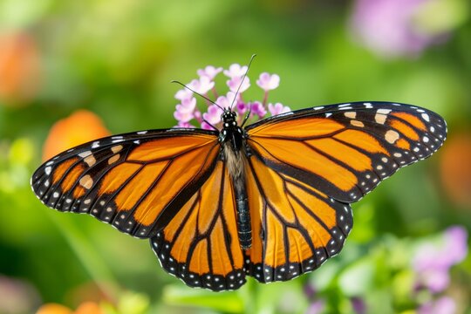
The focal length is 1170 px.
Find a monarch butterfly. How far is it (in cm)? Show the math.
Position in the image: (241, 186)
Opposite edges: (45, 203), (443, 140)
Apparent span = sqrt((443 - 45)^2 + (203 - 140)^2) = 403 px
True span: about 9.2 cm
Depth = focal length * true span / apparent span = 1170 * 9.2 / 403 = 26.7 cm
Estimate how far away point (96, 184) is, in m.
0.26
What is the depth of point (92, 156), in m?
0.26
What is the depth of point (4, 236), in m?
0.40
